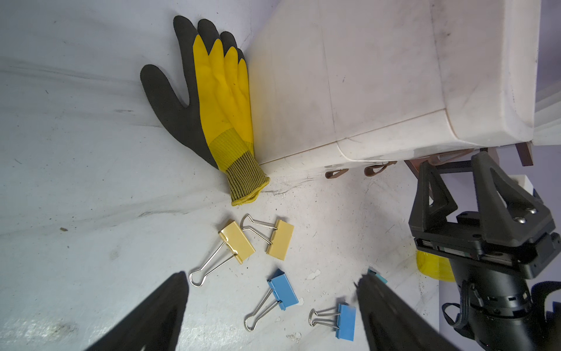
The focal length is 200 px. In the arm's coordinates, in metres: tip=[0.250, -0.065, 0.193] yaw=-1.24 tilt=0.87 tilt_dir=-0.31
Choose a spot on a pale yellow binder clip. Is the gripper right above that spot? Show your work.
Pale yellow binder clip: pixel (240, 246)
Spot straight below the gripper: (189, 242)
Offset right in the image ≈ 0.061 m
Offset up in the image ≈ -0.008 m
Image right, in the arm's axes = (cos(yaw), sin(yaw)) = (cos(-1.24), sin(-1.24)) = (0.325, -0.946)
Image up, in the arm's axes = (-sin(yaw), cos(yaw)) = (0.946, 0.325)
Move = offset right × image right + offset up × image up = 0.061 × (0.325, -0.946) + (-0.008) × (0.946, 0.325) = (0.012, -0.060) m
New position = tip + move = (0.250, -0.065) + (0.012, -0.060) = (0.262, -0.125) m
Distance to move = √(0.012² + (-0.060)²) = 0.061 m
Lined up (within 0.02 m)? 0.061 ≥ 0.02, so no
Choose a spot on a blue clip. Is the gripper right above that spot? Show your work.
Blue clip: pixel (345, 313)
Spot straight below the gripper: (189, 242)
Offset right in the image ≈ 0.275 m
Offset up in the image ≈ -0.137 m
Image right, in the arm's axes = (cos(yaw), sin(yaw)) = (cos(-1.24), sin(-1.24)) = (0.325, -0.946)
Image up, in the arm's axes = (-sin(yaw), cos(yaw)) = (0.946, 0.325)
Move = offset right × image right + offset up × image up = 0.275 × (0.325, -0.946) + (-0.137) × (0.946, 0.325) = (-0.040, -0.305) m
New position = tip + move = (0.250, -0.065) + (-0.040, -0.305) = (0.210, -0.370) m
Distance to move = √((-0.040)² + (-0.305)²) = 0.308 m
Lined up (within 0.02 m)? 0.308 ≥ 0.02, so no
